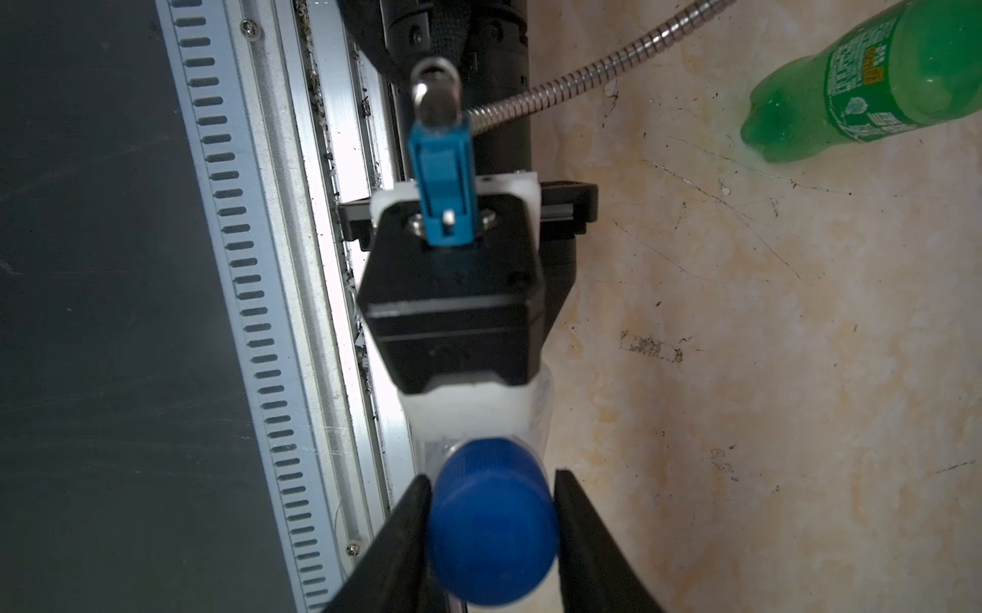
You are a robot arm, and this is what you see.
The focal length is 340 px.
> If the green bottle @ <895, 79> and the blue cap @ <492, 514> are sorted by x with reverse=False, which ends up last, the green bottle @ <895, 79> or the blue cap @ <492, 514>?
the green bottle
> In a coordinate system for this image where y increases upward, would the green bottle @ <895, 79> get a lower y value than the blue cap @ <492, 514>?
no
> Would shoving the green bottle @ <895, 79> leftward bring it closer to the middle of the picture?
yes
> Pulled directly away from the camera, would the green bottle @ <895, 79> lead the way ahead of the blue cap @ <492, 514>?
yes
